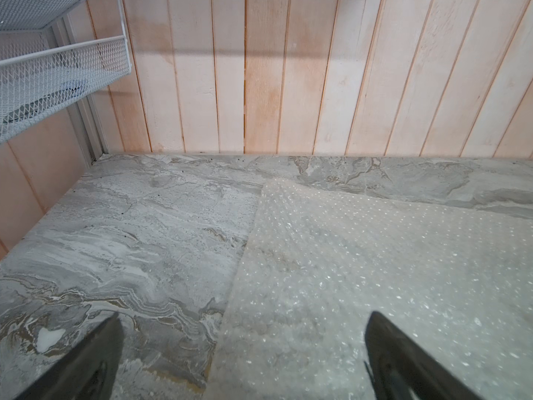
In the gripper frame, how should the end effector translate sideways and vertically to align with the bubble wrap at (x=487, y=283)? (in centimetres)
The alignment correction needed for the bubble wrap at (x=487, y=283) in the gripper's frame is 23.2cm right and 9.9cm down.
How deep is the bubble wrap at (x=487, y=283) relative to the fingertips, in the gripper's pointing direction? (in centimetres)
The fingertips would draw even with the bubble wrap after a forward move of 10.7cm.
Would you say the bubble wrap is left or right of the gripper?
The bubble wrap is positioned to the gripper's right.
